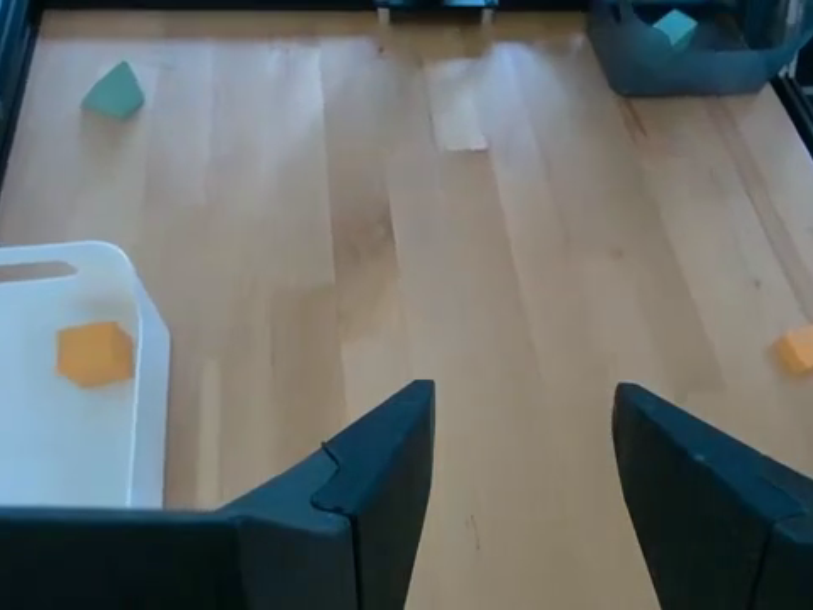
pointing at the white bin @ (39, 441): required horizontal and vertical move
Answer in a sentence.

Move 28.7 cm to the left and 13.9 cm down to align with the white bin @ (39, 441).

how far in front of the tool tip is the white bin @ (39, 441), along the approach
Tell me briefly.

Close to 19.7 cm.

